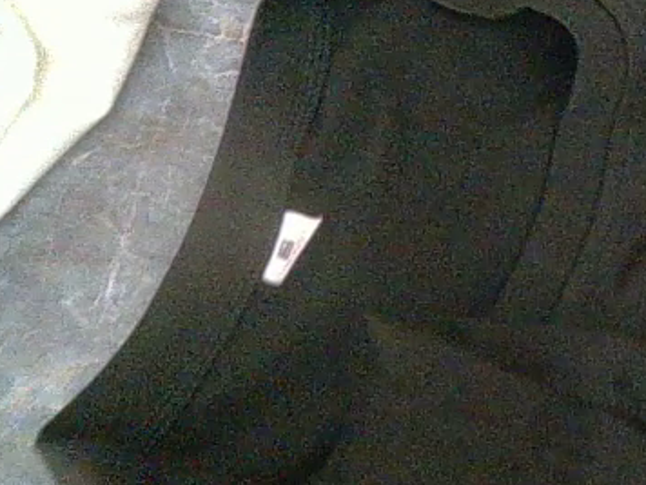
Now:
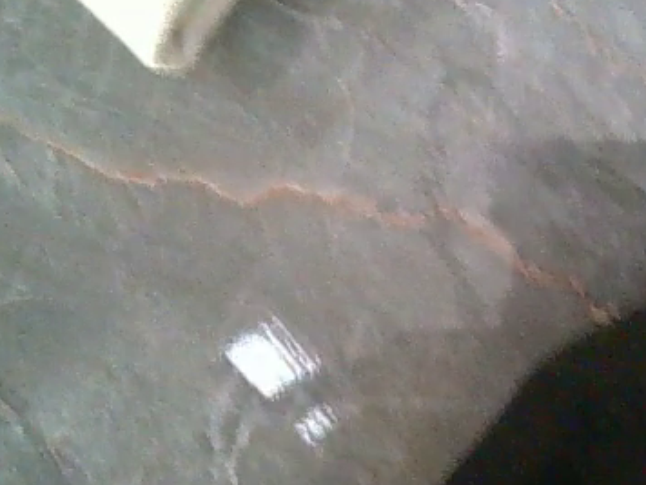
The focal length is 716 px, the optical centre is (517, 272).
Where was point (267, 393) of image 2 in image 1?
out of view
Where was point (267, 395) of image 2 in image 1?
out of view
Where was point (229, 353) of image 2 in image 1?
out of view
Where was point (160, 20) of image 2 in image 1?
out of view
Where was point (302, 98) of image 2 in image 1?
out of view
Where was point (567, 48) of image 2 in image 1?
out of view
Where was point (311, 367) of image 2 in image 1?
out of view
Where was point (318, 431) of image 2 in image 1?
out of view
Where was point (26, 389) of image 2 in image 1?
out of view
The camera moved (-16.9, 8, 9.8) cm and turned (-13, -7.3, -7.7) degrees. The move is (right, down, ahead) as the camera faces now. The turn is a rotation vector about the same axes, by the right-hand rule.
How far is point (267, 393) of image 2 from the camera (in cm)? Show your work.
In image 1: out of view, so can't triangulate
Depth by eye: about 11.8 cm
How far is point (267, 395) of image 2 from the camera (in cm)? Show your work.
In image 1: out of view, so can't triangulate
Depth by eye: about 11.8 cm
